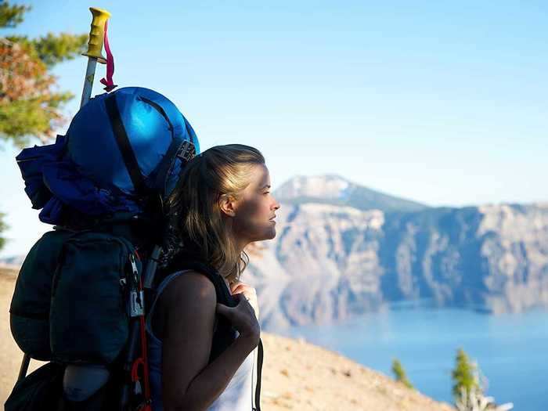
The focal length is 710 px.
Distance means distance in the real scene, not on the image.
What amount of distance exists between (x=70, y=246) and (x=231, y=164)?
0.57 meters

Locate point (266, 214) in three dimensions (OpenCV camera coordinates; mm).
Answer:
(-24, 30, 2283)

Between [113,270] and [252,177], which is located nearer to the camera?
[113,270]

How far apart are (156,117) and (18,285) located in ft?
2.19

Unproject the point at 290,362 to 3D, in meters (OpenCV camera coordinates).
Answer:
(0.25, 2.31, 10.41)

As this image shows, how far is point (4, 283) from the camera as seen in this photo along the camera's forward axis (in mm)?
10219

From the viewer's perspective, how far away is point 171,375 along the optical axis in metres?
1.96

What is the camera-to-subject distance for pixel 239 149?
2254mm

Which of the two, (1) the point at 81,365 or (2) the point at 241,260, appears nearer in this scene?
(1) the point at 81,365

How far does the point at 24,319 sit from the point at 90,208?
0.38 meters

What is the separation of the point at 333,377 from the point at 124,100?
28.7 ft

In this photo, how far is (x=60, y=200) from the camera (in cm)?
217

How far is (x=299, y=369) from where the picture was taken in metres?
10.0

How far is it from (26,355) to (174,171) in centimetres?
77

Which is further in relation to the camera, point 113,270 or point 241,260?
point 241,260

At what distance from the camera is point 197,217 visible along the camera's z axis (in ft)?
7.18

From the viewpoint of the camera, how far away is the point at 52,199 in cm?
221

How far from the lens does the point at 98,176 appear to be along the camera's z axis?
2158mm

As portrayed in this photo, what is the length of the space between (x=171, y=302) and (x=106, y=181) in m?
0.46

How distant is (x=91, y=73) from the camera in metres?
2.72

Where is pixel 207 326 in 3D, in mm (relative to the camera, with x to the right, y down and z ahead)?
(-184, 331, 1945)
